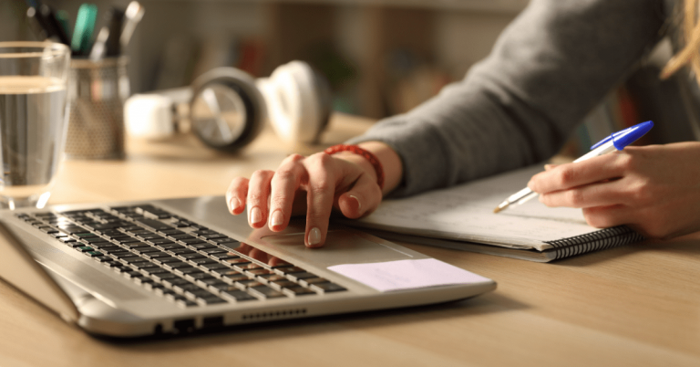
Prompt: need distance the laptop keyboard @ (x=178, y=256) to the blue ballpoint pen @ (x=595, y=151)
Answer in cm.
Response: It's about 31.3 centimeters.

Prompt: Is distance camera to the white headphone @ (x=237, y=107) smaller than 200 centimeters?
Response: yes

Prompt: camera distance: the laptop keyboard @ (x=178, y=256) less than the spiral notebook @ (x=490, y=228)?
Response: yes

